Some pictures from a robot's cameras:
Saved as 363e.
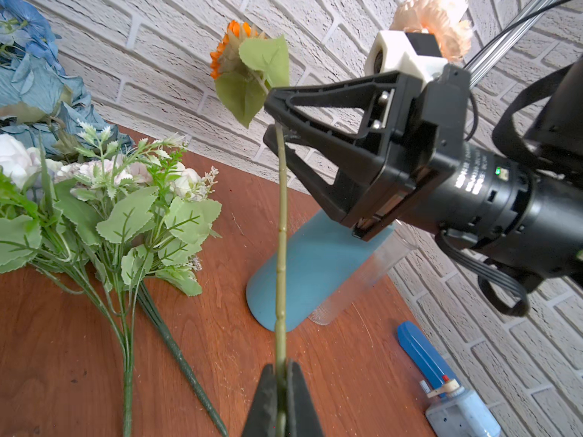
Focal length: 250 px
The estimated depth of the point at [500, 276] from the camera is 16 centimeters.
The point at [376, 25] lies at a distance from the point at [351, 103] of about 52 centimeters.
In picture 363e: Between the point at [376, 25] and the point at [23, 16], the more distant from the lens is the point at [376, 25].
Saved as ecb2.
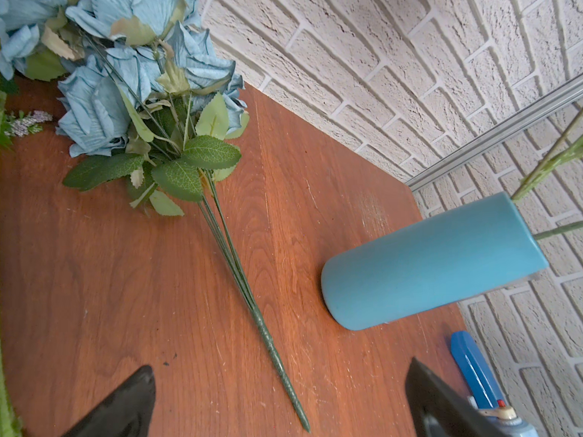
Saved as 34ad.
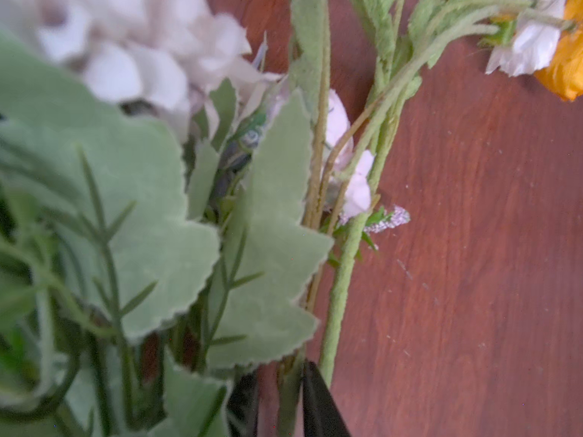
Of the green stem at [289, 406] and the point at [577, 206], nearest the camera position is the green stem at [289, 406].
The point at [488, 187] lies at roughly 17 centimeters from the camera.
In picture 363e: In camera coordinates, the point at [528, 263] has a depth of 16 centimeters.
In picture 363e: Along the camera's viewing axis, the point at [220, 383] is 28 centimeters out.
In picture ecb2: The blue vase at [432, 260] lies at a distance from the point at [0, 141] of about 37 centimeters.
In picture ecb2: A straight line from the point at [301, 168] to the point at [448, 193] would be 57 centimeters long.
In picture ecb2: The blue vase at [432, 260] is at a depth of 26 centimeters.
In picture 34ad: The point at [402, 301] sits 14 centimeters from the camera.
